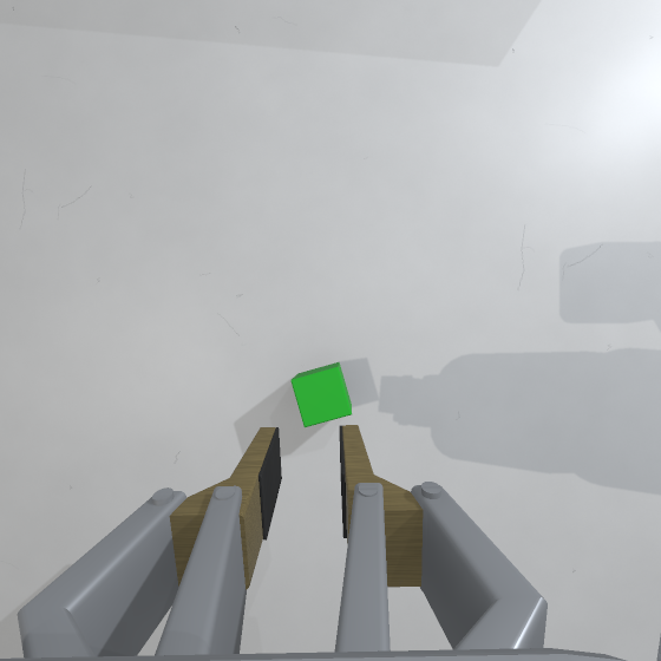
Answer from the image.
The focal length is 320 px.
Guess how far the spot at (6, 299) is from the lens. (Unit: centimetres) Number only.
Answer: 20.5
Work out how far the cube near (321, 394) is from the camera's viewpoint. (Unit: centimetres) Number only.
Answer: 16.9
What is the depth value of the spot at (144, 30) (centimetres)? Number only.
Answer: 19.9
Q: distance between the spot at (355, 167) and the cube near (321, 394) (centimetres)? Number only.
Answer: 13.6
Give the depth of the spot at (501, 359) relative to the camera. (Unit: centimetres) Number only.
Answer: 18.9
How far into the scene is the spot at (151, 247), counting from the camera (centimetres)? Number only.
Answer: 20.0
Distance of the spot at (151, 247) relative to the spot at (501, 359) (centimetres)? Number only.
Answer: 22.4
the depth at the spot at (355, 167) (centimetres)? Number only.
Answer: 19.3
